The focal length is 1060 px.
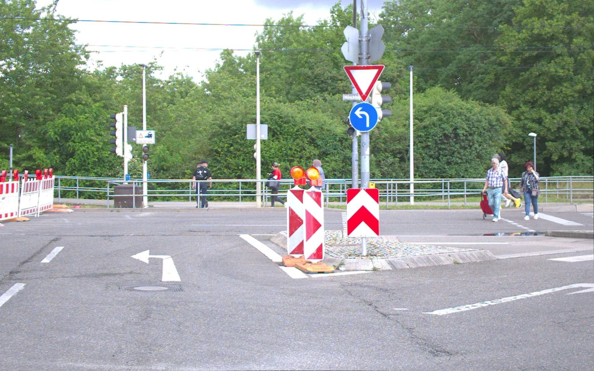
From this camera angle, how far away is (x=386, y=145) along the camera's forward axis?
50.9m

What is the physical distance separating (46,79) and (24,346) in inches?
1653

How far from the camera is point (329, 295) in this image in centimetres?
1306

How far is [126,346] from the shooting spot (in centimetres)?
918

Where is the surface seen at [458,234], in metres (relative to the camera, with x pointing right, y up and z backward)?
(3.61, -1.16, -23.45)

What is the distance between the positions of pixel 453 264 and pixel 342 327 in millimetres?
6450

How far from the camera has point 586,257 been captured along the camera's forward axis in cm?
1819

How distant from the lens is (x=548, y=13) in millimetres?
74380

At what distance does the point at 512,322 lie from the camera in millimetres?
10796

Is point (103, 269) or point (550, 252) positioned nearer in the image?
point (103, 269)

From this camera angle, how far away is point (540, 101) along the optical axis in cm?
7639

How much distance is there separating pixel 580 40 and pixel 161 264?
63.3m

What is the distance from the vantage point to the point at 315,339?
9.66 metres

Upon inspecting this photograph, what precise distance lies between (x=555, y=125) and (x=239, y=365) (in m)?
63.4

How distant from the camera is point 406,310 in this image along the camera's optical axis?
1175cm

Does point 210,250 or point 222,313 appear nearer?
point 222,313

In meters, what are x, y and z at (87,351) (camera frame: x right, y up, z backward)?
(-1.72, -1.41, -8.80)

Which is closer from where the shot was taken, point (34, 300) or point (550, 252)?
point (34, 300)

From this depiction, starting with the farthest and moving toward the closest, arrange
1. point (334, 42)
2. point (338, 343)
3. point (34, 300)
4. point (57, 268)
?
1. point (334, 42)
2. point (57, 268)
3. point (34, 300)
4. point (338, 343)

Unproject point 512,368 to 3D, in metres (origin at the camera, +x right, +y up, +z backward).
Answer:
(1.73, -1.48, -8.43)

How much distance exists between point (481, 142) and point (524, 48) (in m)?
21.8

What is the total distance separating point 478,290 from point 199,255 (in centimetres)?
619

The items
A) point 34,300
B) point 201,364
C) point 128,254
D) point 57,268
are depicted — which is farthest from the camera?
point 128,254
